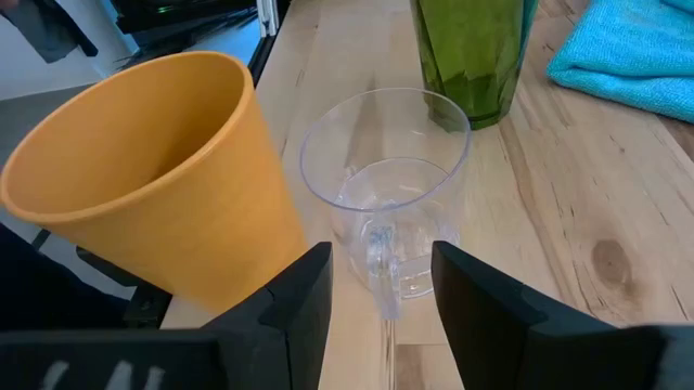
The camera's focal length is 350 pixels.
How far away does the green cup at pixel (471, 54) sit from the point where this was shot (metres)? Digits only. Answer: 0.216
Estimate the distance between the camera and the orange cup at pixel (163, 185). Use metres. Digits only. Answer: 0.096
distance camera the surface at (182, 155)
Use metres. Digits only. Answer: 0.175
Is the surface at (281, 287) nearer the camera than the surface at (534, 141), or is it the reverse? Answer: surface at (281, 287)
Which is further into the scene, the surface at (301, 46) or the surface at (120, 102)? Answer: surface at (301, 46)
Give me the depth of the surface at (619, 73). Use metres. Digits only. Answer: 0.252
